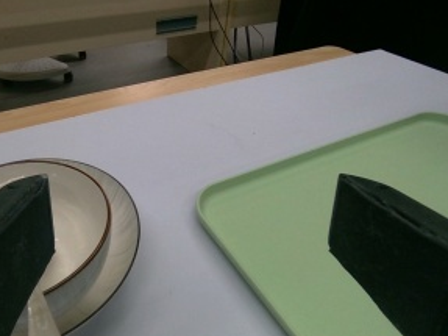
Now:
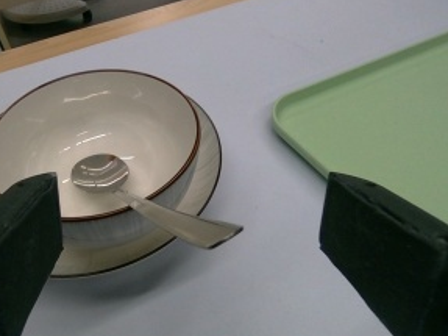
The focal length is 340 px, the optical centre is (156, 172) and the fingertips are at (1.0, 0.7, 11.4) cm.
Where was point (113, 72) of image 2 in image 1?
[49, 163]
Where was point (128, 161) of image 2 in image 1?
[56, 243]
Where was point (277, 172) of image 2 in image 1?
[194, 259]
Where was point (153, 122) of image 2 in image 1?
[78, 210]
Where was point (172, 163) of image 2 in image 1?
[90, 249]
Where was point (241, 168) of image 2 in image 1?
[162, 252]
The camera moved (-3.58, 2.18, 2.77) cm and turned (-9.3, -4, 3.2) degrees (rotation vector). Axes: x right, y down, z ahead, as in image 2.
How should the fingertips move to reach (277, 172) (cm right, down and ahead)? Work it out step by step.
In image 1: (194, 259)
Lens distortion: small
Without the rotation = (194, 259) rotated by (9.3, 4, -3.2) degrees = (220, 200)
Disparity in x = 220 - 277 = -57 px
Pixels from centre = 220 - 156 = 64 px
Depth = (focal length * move right - pixels from centre * move ahead) / disparity = (340 * (-3.58) - 64 * 2.77) / (-57) = (-1217.2 - 177.28) / (-57) = -1394.48 / (-57) = 24.5 cm
Right of the camera = (x - centre x) * depth / focal length = (277 - 156) * 24.5 / 340 = 8.7 cm
Down from the camera = (y - centre y) * depth / focal length = (172 - 172) * 24.5 / 340 = 0.0 cm
From the fingertips = (right, down, depth) - fingertips = (8.7, 0.0, 24.5) - (1.0, 0.7, 11.4) = (7.7, -0.7, 13.1) cm
Would the fingertips close on that exact spot? no
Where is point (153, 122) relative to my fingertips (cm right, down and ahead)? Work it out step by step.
In image 1: (78, 210)
Lens distortion: small
Without the rotation = (78, 210) rotated by (9.3, 4, -3.2) degrees = (104, 158)
Disparity in x = 104 - 153 = -49 px
Pixels from centre = 104 - 156 = -52 px
Depth = (focal length * move right - pixels from centre * move ahead) / disparity = (340 * (-3.58) - (-52) * 2.77) / (-49) = (-1217.2 - (-144.04)) / (-49) = -1073.16 / (-49) = 21.9 cm
Right of the camera = (x - centre x) * depth / focal length = (153 - 156) * 21.9 / 340 = -0.2 cm
Down from the camera = (y - centre y) * depth / focal length = (122 - 172) * 21.9 / 340 = -3.2 cm
From the fingertips = (right, down, depth) - fingertips = (-0.2, -3.2, 21.9) - (1.0, 0.7, 11.4) = (-1.2, -3.9, 10.5) cm
Would the fingertips close on that exact spot? no
